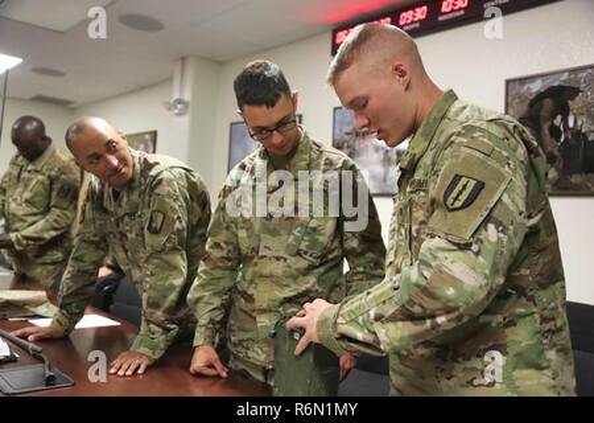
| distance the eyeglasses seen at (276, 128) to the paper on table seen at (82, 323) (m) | 0.97 |
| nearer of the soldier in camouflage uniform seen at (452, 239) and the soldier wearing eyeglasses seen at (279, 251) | soldier in camouflage uniform |
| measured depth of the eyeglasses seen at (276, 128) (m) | 1.99 |
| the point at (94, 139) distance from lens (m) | 2.15 |
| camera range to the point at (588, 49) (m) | 3.12 |
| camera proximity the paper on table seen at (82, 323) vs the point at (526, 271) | point at (526, 271) |
